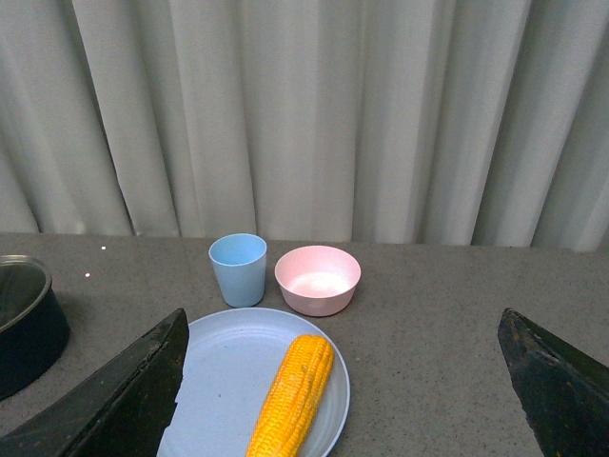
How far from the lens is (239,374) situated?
430 millimetres

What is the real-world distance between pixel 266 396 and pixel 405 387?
0.157 meters

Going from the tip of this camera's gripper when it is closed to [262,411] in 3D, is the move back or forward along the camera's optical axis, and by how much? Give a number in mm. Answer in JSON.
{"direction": "forward", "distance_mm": 250}

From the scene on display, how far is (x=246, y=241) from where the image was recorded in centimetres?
54.5

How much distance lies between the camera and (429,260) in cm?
63.2

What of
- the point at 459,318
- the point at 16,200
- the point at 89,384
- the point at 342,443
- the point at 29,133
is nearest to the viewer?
the point at 89,384

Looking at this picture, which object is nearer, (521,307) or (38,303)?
(38,303)

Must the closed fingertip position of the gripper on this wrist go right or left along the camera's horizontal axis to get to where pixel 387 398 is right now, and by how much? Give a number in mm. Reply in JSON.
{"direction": "right", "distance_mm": 81}

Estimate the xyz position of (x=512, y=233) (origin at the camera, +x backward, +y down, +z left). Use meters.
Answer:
(-0.664, 0.001, -0.365)

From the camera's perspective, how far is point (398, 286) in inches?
22.51

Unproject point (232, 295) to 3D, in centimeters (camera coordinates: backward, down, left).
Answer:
(-52.1, 8.6, 10.0)

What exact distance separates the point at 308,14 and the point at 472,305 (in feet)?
1.486

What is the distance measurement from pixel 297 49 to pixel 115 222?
44.5 cm

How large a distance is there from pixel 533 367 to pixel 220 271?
1.460 feet

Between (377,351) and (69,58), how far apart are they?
59.0 cm

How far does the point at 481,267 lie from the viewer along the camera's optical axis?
613 mm

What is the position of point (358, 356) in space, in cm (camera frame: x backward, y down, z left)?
(-45.7, 14.9, -6.4)

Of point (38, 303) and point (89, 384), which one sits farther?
point (38, 303)

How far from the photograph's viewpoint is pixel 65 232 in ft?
2.349

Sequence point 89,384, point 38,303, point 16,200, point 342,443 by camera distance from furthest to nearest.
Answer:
point 16,200 → point 38,303 → point 342,443 → point 89,384

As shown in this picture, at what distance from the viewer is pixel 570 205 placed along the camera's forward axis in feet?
2.086

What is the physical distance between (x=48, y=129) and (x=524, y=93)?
0.733 meters

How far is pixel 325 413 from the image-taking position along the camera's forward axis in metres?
0.375

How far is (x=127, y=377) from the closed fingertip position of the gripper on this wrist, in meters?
0.051

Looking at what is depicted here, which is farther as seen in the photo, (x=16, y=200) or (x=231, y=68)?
(x=16, y=200)

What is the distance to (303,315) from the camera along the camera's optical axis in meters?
0.518

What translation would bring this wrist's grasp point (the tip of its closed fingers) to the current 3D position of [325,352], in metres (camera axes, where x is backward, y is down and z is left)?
(-0.305, 0.106, -0.014)
